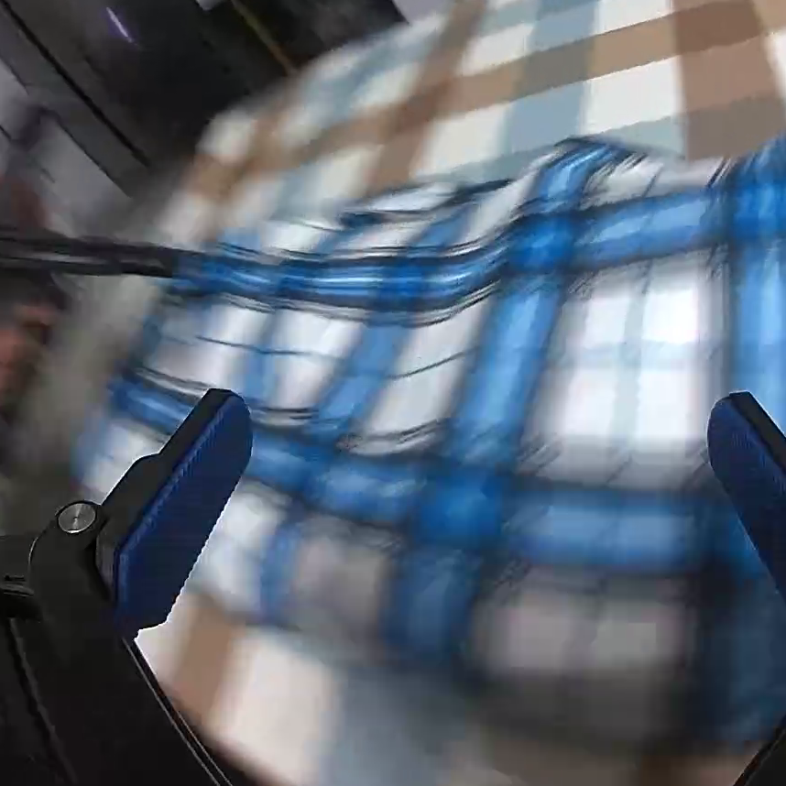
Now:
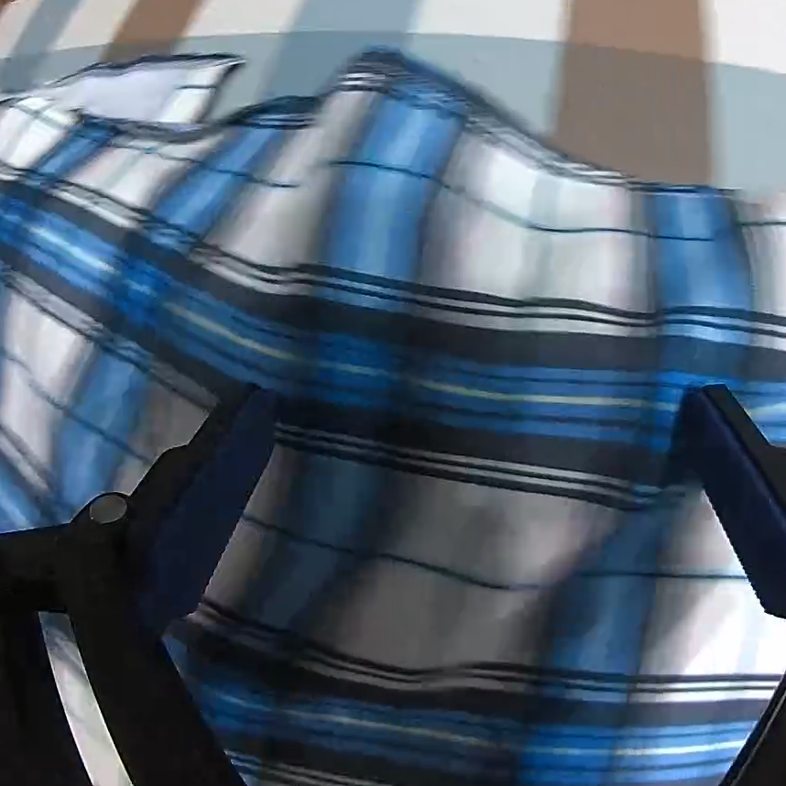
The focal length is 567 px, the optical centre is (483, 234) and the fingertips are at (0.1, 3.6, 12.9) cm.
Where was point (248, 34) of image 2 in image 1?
[465, 163]
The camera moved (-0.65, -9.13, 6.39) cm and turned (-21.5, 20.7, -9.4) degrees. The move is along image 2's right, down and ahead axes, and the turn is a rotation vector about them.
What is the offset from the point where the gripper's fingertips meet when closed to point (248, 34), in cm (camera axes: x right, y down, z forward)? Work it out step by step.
In image 1: (465, 163)
Lens distortion: too large to triangulate
Estimated depth ≈ 23.2 cm
Right of the camera ≈ -10.8 cm
Down from the camera ≈ -9.2 cm
Offset = (right, down, depth) - fingertips = (-10.8, -9.2, 23.2) - (0.1, 3.6, 12.9) = (-10.9, -12.8, 10.3) cm
Is that point where the fingertips would close? no
